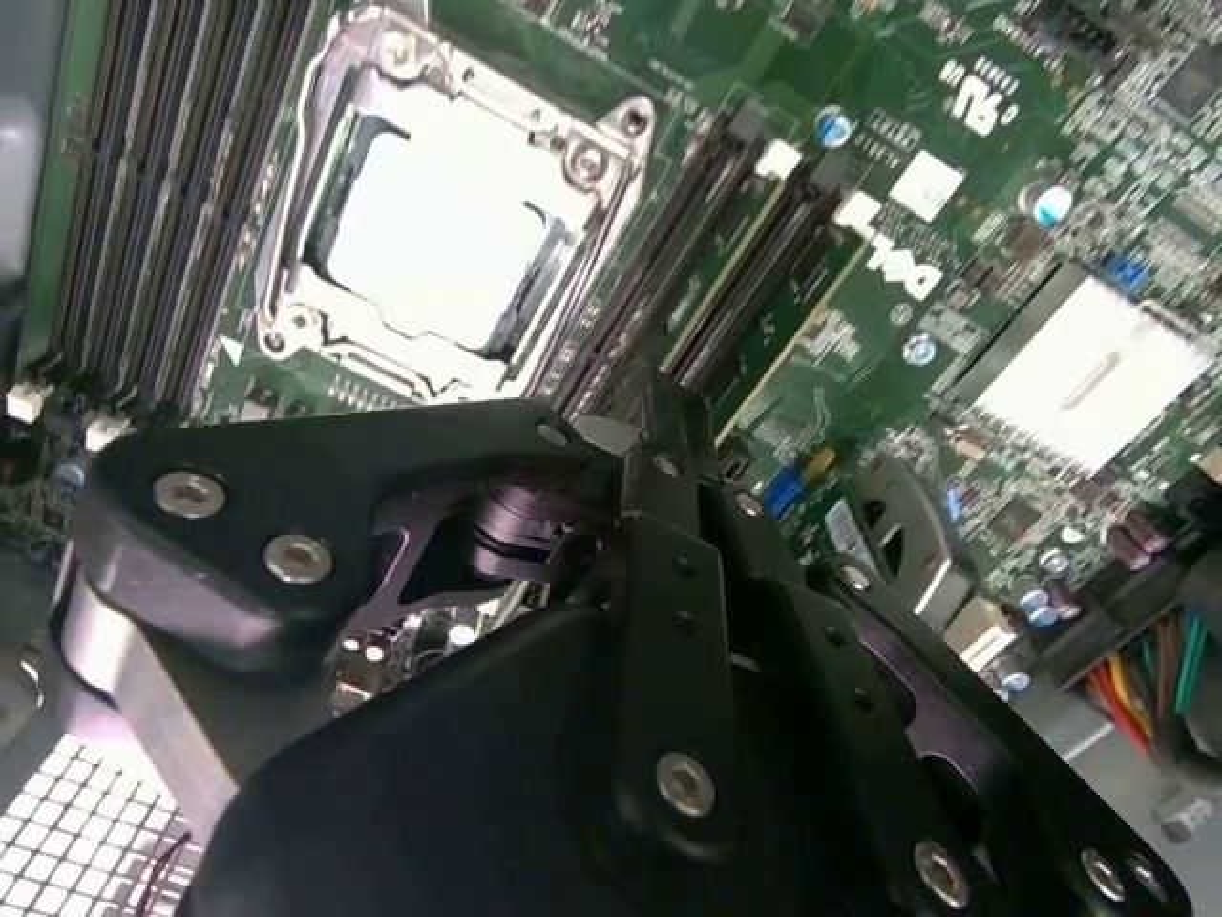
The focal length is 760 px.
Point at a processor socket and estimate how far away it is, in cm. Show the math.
Pixel: (451, 218)
Edges: (395, 391), (495, 70)
Apparent span = √((495 - 395)² + (391 - 70)²) = 336 px
Actual span ≈ 8.4 cm
Depth = focal length × actual span / apparent span = 760 × 8.4 / 336 = 19.0 cm
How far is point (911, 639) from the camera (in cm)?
11.4
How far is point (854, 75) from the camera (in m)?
0.17
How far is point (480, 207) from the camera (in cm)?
17.5
